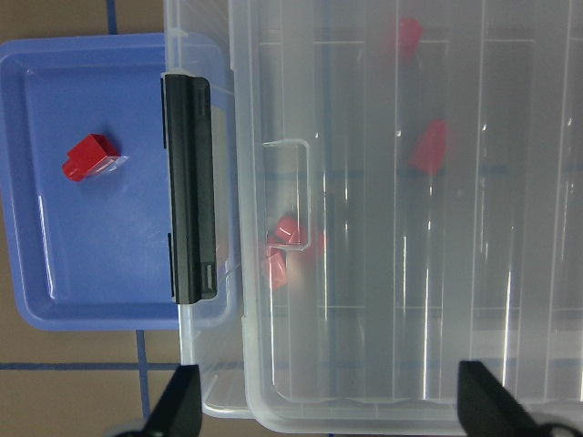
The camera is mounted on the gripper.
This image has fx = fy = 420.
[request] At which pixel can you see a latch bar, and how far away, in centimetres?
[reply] <192, 214>, 32 centimeters
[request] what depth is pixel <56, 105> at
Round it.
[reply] 48 centimeters.
